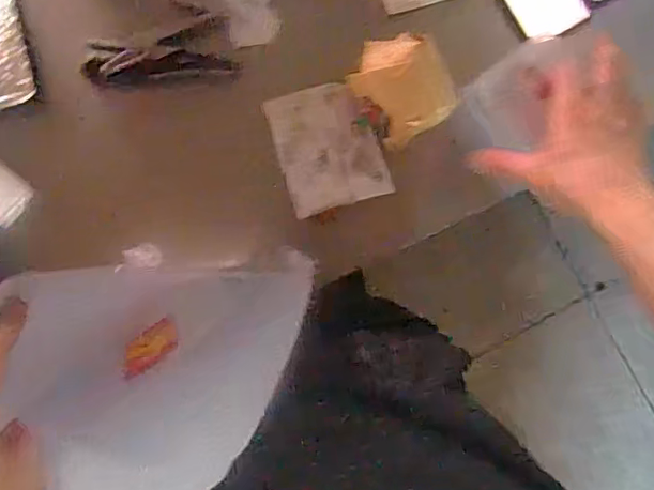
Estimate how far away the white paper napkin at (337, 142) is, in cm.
65.3
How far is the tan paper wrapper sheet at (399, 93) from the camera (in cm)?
63.8
